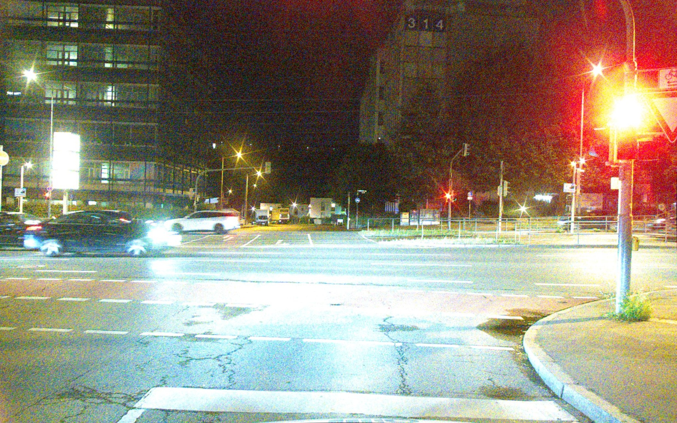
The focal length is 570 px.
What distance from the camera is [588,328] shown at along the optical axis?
25.5ft

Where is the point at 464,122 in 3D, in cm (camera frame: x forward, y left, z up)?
(5474, -1154, 789)

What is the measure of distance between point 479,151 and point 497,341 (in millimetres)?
48067

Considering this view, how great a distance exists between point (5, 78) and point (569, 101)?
5702 centimetres

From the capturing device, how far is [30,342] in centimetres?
637

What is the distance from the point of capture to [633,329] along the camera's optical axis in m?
7.70

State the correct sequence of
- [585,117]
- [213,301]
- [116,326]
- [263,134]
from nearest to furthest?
1. [116,326]
2. [213,301]
3. [263,134]
4. [585,117]

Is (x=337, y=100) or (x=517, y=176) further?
(x=517, y=176)

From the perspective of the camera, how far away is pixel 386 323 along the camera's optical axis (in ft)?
26.6

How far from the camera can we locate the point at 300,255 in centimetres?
1986

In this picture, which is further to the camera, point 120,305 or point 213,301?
point 213,301

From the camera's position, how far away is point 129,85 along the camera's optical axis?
193ft

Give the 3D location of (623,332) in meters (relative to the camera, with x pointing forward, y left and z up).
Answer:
(7.42, -3.64, -1.55)

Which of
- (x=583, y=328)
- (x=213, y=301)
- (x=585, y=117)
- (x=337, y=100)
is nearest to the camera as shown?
(x=583, y=328)

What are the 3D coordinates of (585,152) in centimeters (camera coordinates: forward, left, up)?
(5081, -2159, 469)

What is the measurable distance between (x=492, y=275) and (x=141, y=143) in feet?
166

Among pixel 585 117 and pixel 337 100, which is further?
pixel 585 117

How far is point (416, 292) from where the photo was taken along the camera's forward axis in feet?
36.7

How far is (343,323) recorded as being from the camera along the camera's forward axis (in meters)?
7.99

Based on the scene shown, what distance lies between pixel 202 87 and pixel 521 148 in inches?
1659

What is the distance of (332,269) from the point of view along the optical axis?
15.4 meters

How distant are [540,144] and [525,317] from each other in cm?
4460

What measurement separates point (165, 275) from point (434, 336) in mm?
7962
